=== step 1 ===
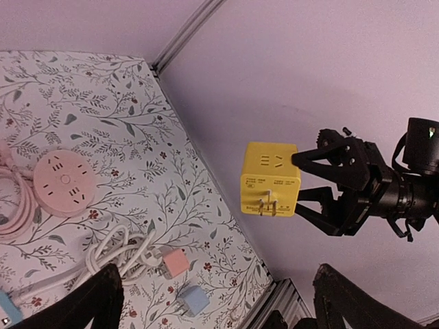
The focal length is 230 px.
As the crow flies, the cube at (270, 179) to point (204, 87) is 45.3 cm.
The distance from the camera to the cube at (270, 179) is 22.3 cm.
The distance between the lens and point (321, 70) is 43.4 cm.
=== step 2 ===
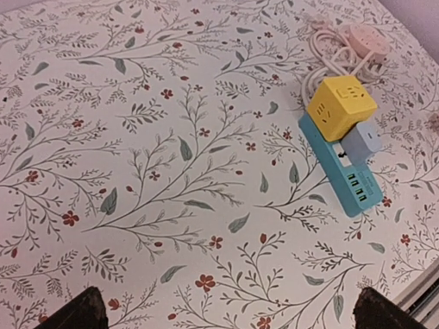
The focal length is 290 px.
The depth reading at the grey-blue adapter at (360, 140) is 33.2 cm.
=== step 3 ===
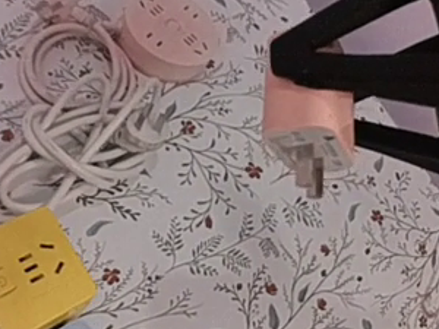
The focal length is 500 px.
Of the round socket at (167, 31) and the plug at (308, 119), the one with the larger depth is the round socket.
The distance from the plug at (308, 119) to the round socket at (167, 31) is 33.2 cm.
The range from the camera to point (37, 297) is 24.2 cm.
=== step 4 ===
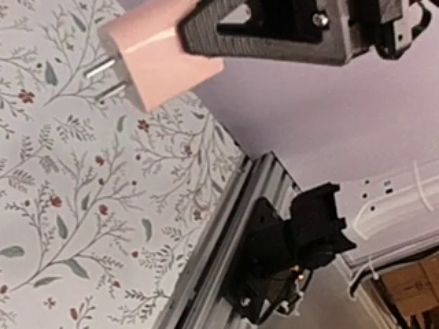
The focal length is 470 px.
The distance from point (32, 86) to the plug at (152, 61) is 32.2 cm.
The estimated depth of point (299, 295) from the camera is 67.6 cm.
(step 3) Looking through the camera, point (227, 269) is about 41.4 cm away.
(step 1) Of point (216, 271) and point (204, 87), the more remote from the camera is point (204, 87).
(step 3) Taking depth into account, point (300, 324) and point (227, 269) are 8.4 cm apart.
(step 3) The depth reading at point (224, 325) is 38.7 cm.
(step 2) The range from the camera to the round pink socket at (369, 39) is 51.9 cm.
